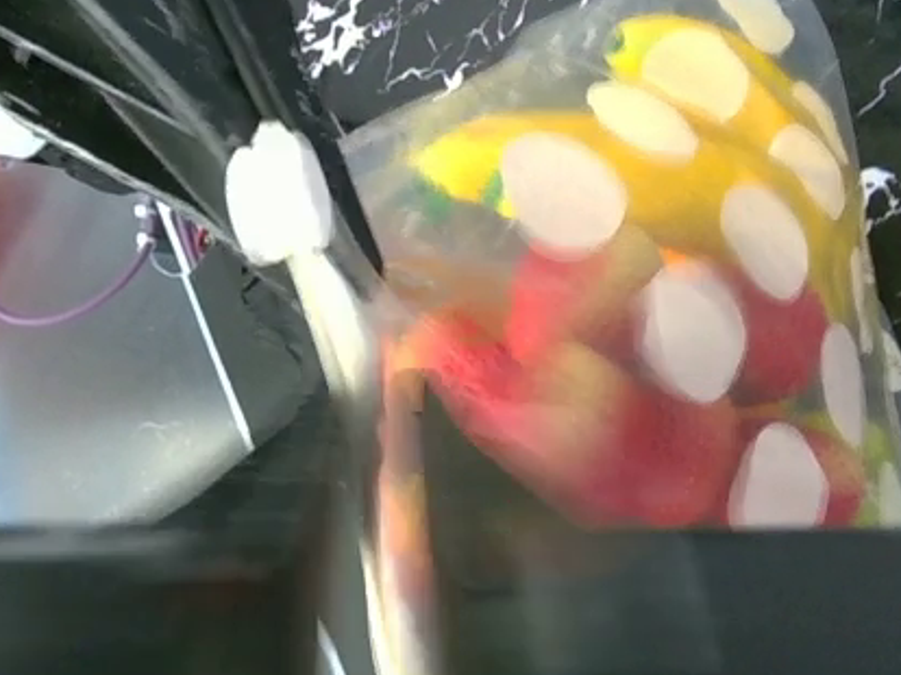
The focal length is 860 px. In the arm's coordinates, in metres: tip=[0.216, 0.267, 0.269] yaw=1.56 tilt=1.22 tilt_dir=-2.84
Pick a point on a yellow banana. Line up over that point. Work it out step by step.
Yellow banana: pixel (656, 168)
Going straight down, the gripper lands at: (795, 422)
Offset right in the picture: about 0.022 m, ignoring height (the point only appears left of the landing spot because of the viewpoint)
Offset up in the picture: about 0.054 m
Picture right, in the arm's axes = (cos(yaw), sin(yaw)) = (cos(1.56), sin(1.56)) = (0.011, 1.000)
Picture up, in the arm's axes = (-sin(yaw), cos(yaw)) = (-1.000, 0.011)
Move = offset right * picture right + offset up * picture up = 0.022 * (0.011, 1.000) + 0.054 * (-1.000, 0.011) = (-0.054, 0.023) m
New position = tip + move = (0.216, 0.267) + (-0.054, 0.023) = (0.162, 0.290) m
Length of the move = sqrt((-0.054)^2 + 0.023^2) = 0.059 m
Lined up before moving (within 0.02 m)? 0.059 >= 0.02, so no
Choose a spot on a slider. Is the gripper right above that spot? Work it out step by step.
Slider: pixel (279, 194)
Going straight down, the gripper lands at: (795, 422)
Offset right in the picture: about 0.011 m, ignoring height (the point only appears left of the landing spot because of the viewpoint)
Offset up in the picture: about 0.023 m
Picture right, in the arm's axes = (cos(yaw), sin(yaw)) = (cos(1.56), sin(1.56)) = (0.011, 1.000)
Picture up, in the arm's axes = (-sin(yaw), cos(yaw)) = (-1.000, 0.011)
Move = offset right * picture right + offset up * picture up = 0.011 * (0.011, 1.000) + 0.023 * (-1.000, 0.011) = (-0.023, 0.011) m
New position = tip + move = (0.216, 0.267) + (-0.023, 0.011) = (0.193, 0.278) m
Length of the move = sqrt((-0.023)^2 + 0.011^2) = 0.025 m
Lined up (within 0.02 m)? 0.025 >= 0.02, so no
